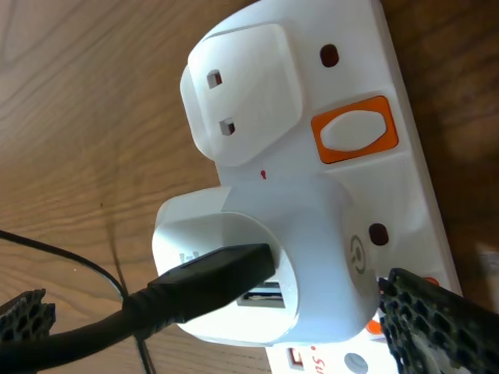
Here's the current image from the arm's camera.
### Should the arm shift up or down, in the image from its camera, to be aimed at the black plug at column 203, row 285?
Up, as the camera sees it.

